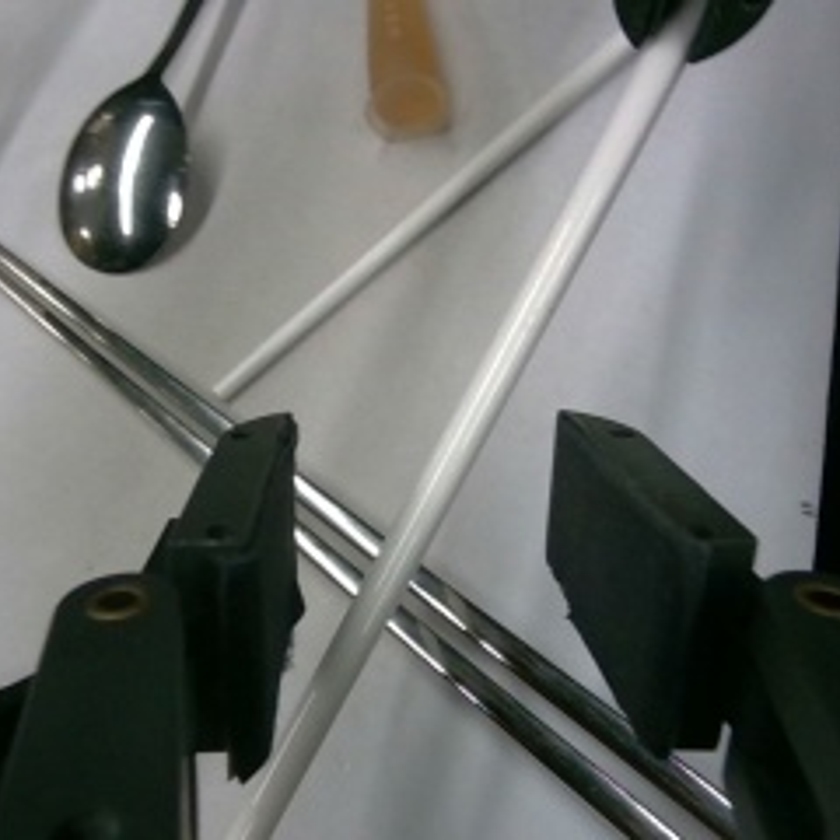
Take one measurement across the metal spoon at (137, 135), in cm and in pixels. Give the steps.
True span: about 2.7 cm
Opposite edges: (82, 131), (187, 139)
Apparent span = sqrt((187 - 82)^2 + (139 - 131)^2) = 105 px
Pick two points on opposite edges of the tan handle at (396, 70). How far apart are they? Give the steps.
True span: about 1.9 cm
Opposite edges: (369, 70), (442, 70)
Apparent span = 442 - 369 = 73 px
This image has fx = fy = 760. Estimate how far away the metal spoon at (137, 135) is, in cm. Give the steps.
Distance from the camera = focal length * true span / apparent span = 760 * 2.7 / 105 = 19.5 cm
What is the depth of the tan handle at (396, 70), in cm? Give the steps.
Distance from the camera = focal length * true span / apparent span = 760 * 1.9 / 73 = 19.8 cm
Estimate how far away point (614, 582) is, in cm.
8.4
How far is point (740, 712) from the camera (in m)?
0.07
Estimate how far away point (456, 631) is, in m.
0.15
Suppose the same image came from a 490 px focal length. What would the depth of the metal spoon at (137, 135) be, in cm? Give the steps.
Distance from the camera = focal length * true span / apparent span = 490 * 2.7 / 105 = 12.6 cm
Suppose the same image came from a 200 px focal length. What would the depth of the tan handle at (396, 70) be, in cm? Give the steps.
Distance from the camera = focal length * true span / apparent span = 200 * 1.9 / 73 = 5.2 cm
